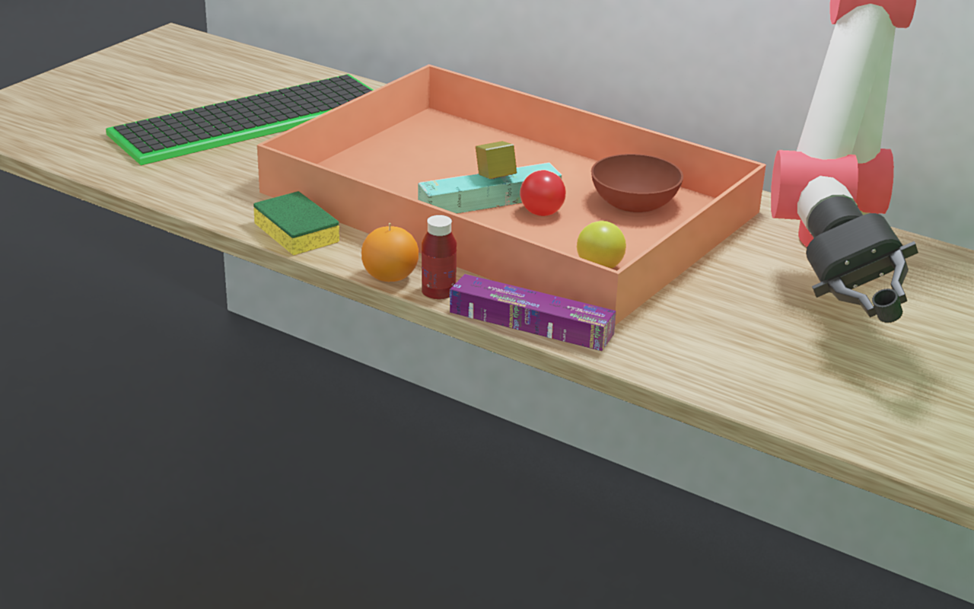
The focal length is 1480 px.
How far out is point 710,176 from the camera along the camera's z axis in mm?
2147

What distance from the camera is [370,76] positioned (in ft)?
8.731

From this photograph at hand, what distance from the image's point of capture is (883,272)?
177.9cm

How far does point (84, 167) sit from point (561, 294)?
78.8 cm

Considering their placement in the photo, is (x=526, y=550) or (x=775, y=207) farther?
(x=526, y=550)

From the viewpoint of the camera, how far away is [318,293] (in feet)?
9.769

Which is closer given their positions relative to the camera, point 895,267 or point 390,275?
point 895,267

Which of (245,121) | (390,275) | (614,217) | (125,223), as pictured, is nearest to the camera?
(390,275)

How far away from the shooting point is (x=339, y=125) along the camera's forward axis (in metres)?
2.236

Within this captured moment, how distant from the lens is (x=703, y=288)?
1933 millimetres

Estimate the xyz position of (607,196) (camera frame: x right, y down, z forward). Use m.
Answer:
(0.170, -0.151, 2.083)

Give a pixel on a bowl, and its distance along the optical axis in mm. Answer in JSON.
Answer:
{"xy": [636, 179], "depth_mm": 2168}

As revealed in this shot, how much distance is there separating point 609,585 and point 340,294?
0.784 metres

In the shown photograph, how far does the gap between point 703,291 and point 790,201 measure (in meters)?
0.162

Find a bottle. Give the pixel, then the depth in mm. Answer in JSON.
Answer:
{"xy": [438, 259], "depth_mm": 1861}

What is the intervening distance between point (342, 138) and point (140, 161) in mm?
303

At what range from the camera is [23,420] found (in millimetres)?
2790

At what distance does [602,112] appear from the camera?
2417mm

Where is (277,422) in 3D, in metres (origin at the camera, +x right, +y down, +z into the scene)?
(-0.397, 0.224, 2.805)
